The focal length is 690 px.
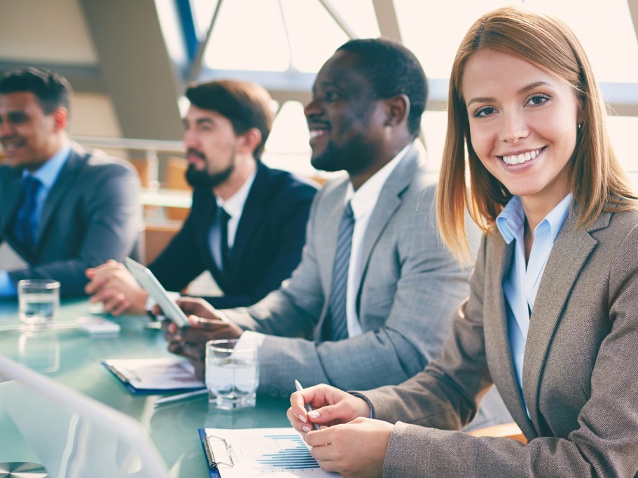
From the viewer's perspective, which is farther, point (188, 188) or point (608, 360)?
point (188, 188)

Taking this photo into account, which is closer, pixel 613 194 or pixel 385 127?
pixel 613 194

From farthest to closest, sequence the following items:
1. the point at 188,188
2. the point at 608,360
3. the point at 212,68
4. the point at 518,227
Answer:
the point at 212,68 → the point at 188,188 → the point at 518,227 → the point at 608,360

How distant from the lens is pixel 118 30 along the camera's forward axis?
927 cm

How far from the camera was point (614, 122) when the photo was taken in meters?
1.18

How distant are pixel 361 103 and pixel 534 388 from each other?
44.5 inches

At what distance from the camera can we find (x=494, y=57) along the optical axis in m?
1.17

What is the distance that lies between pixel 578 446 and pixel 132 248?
7.76 ft

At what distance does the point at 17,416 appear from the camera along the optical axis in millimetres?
794

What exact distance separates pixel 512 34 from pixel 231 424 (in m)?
0.86

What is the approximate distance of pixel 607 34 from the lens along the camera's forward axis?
22.5 feet

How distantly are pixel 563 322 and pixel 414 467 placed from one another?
1.06ft

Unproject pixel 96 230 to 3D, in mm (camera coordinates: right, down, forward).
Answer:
(-884, -33, 2776)

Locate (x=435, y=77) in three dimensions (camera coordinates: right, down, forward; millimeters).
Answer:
(1381, -1921, 8203)

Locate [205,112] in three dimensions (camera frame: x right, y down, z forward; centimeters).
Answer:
(-48, -54, 295)

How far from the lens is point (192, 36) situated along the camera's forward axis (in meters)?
9.70

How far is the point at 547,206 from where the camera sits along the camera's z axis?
123 cm

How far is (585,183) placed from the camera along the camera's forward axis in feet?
3.73

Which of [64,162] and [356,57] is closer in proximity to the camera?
[356,57]

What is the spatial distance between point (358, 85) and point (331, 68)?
3.9 inches

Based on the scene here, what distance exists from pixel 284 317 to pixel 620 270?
1250mm

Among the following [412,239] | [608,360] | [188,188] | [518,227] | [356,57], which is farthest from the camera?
[188,188]

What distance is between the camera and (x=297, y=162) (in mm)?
9124
